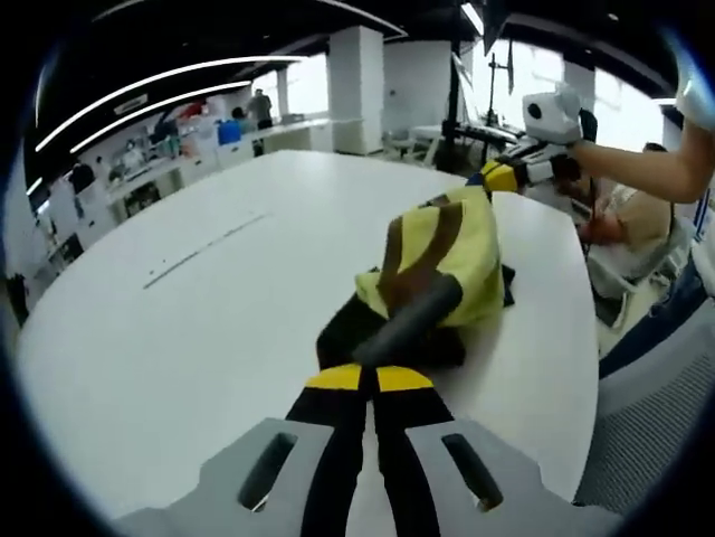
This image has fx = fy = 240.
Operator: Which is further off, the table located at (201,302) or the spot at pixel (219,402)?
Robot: The table located at (201,302) is the farther one.
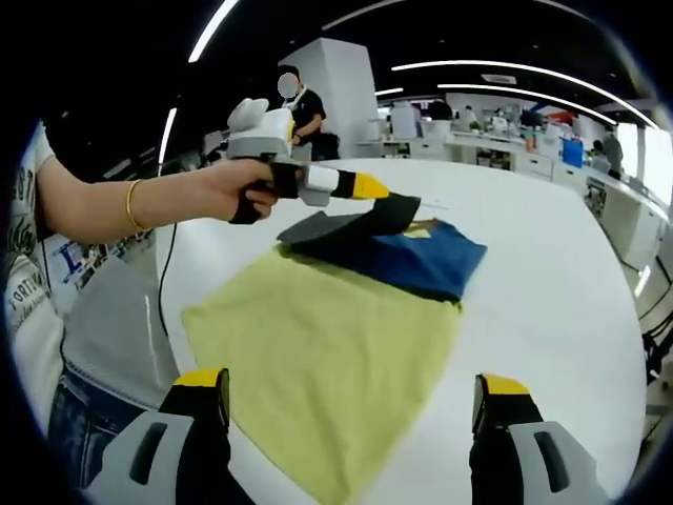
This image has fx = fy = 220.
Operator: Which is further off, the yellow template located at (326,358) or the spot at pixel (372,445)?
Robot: The yellow template located at (326,358) is the farther one.
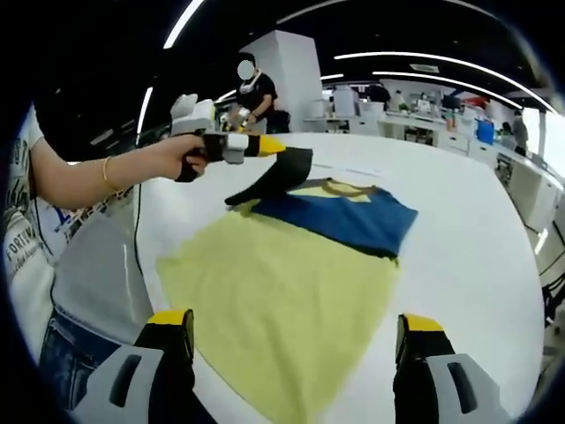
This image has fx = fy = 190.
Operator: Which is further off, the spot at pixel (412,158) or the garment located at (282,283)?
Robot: The spot at pixel (412,158) is the farther one.
